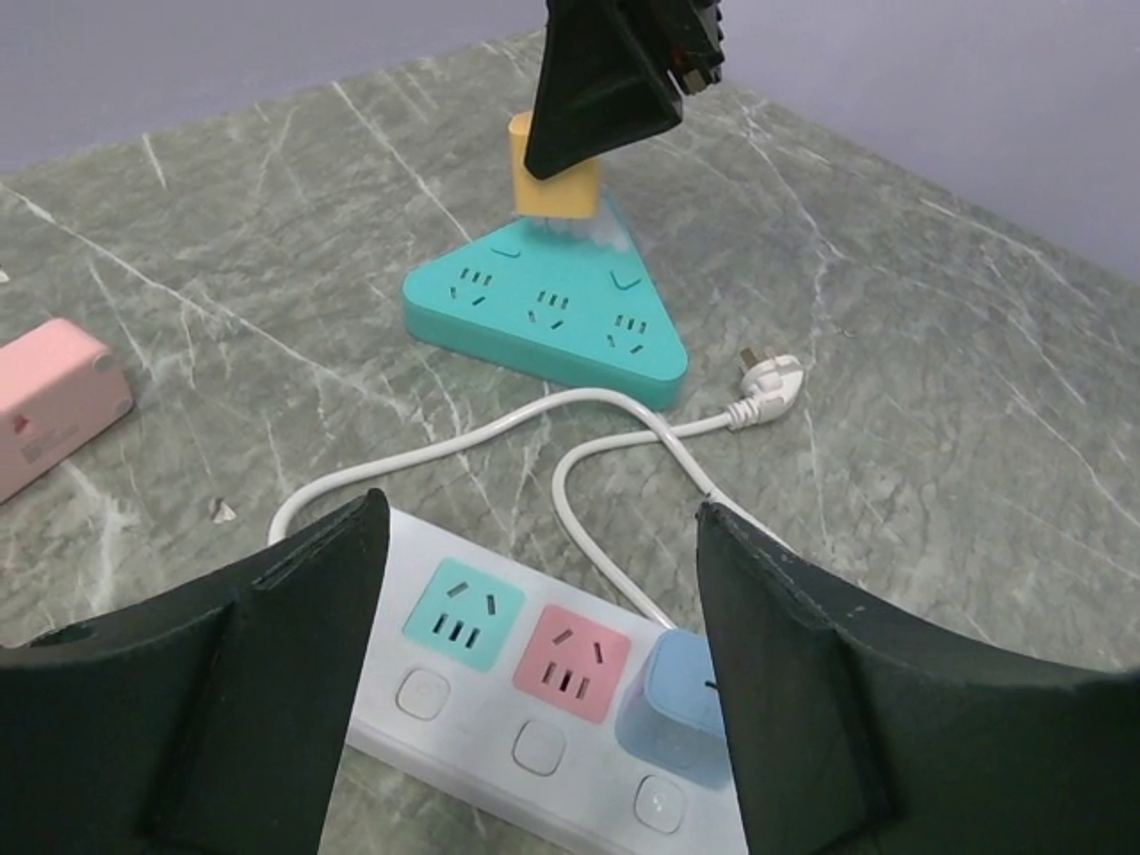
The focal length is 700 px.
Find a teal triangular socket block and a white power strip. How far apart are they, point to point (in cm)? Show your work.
Teal triangular socket block: at (553, 301), depth: about 36.0 cm
White power strip: at (501, 677), depth: about 23.5 cm
Offset across the image: about 15.1 cm
Depth offset = 36.0 - 23.5 = 12.5 cm
Straight-line distance = sqrt(offset across the image^2 + depth offset^2) = sqrt(15.1^2 + 12.5^2) = 19.6 cm
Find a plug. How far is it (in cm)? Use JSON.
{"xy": [670, 720], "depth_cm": 19.7}
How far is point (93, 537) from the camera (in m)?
0.28
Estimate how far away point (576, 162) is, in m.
0.32
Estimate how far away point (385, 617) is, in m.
0.24
